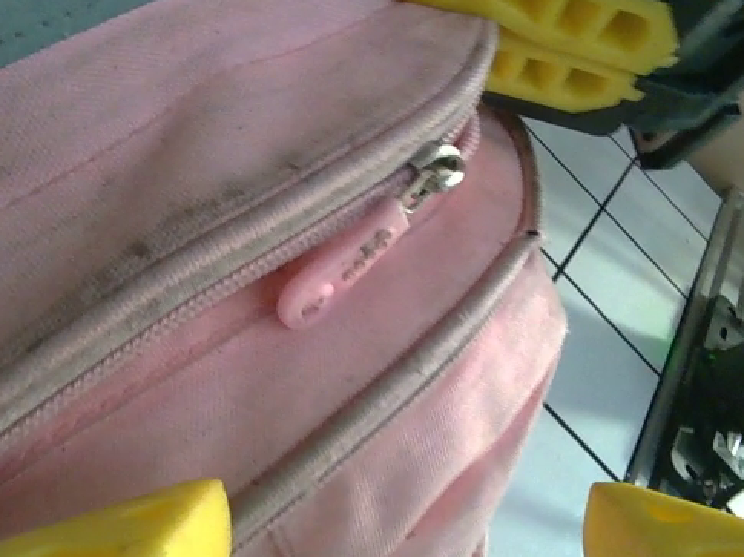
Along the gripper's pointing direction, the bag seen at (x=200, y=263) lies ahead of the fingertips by 1.8 cm.
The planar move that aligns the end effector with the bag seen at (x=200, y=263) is 3.2 cm left and 3.4 cm up.
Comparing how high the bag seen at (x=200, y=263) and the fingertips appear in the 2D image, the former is higher.
